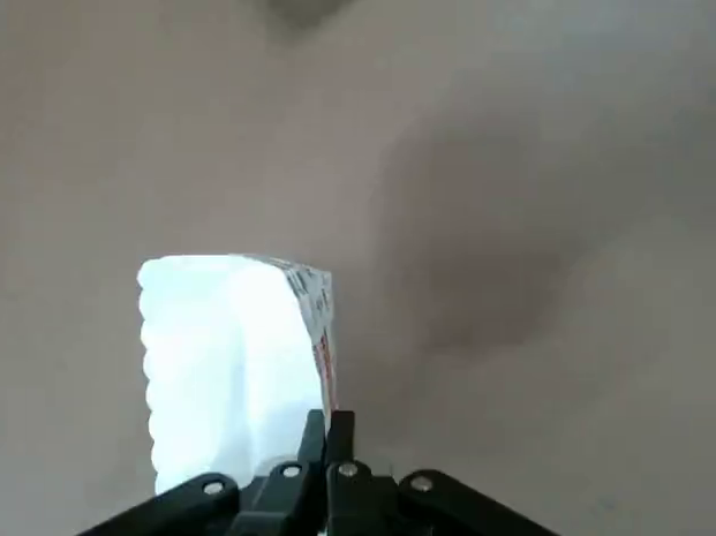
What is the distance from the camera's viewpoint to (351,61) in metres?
0.258

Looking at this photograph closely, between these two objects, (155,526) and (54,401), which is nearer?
(155,526)

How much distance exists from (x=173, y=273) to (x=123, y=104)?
208 millimetres

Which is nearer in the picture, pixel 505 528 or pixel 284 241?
pixel 505 528

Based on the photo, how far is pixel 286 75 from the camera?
0.893 ft

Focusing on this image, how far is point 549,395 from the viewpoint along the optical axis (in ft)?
0.888

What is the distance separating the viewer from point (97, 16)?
304 mm

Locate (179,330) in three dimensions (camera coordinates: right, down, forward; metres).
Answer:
(-0.072, 0.025, 0.180)

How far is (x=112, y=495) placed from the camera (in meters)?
0.430

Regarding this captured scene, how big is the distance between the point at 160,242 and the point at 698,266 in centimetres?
34.4

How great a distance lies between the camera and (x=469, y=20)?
0.232 meters

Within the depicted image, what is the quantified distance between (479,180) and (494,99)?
0.043 meters

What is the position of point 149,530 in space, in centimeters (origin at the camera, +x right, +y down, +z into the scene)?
(-4.2, 5.3, 8.8)

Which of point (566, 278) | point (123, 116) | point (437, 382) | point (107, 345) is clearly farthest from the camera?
point (107, 345)

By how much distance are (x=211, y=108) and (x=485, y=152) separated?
179mm

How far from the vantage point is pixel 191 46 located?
288 millimetres

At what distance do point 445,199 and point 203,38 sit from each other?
0.185 m

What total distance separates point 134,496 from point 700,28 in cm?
53.6

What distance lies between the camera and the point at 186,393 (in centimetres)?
18.2

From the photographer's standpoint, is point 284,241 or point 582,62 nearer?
point 582,62

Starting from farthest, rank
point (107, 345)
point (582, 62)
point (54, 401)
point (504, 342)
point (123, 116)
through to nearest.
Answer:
point (54, 401) → point (107, 345) → point (123, 116) → point (504, 342) → point (582, 62)

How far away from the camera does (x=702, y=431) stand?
0.247m

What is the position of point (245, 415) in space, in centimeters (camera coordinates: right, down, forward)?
(-4.5, 5.9, 17.6)
